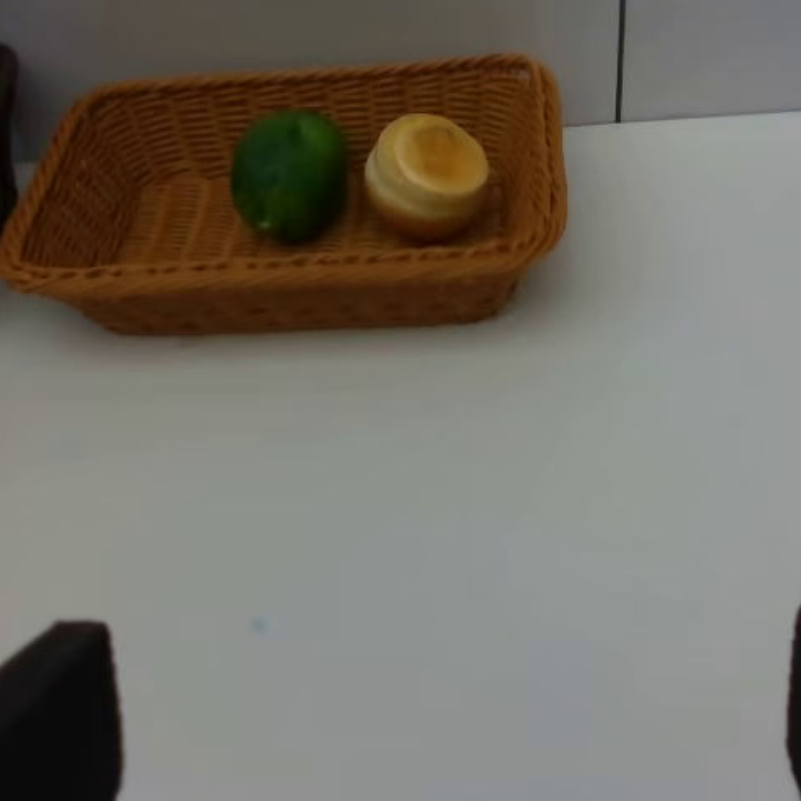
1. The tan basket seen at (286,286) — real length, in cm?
About 29.2 centimetres.
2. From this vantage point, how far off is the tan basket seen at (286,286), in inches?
The tan basket seen at (286,286) sits about 19.4 inches away.
